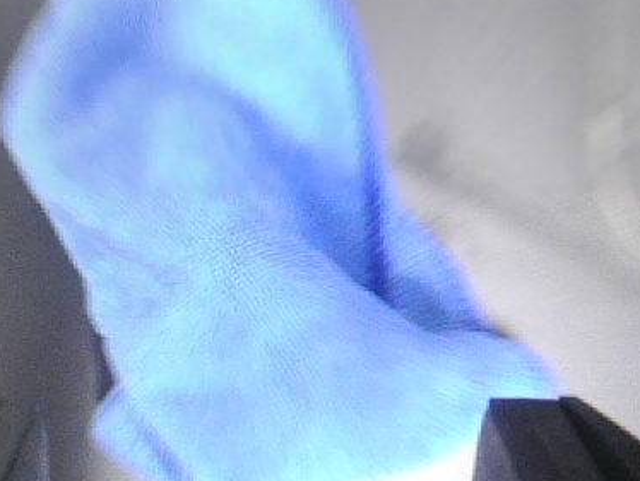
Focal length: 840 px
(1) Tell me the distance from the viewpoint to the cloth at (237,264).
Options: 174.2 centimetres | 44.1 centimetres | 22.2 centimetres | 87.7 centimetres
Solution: 22.2 centimetres
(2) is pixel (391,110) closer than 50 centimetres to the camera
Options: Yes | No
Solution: Yes
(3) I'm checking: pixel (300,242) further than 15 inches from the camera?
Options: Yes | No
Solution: No
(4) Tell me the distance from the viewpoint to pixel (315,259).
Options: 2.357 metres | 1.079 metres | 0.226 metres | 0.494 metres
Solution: 0.226 metres
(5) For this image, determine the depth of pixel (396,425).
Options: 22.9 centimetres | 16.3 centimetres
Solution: 22.9 centimetres
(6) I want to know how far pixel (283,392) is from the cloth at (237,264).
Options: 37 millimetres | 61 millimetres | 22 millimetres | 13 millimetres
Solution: 37 millimetres
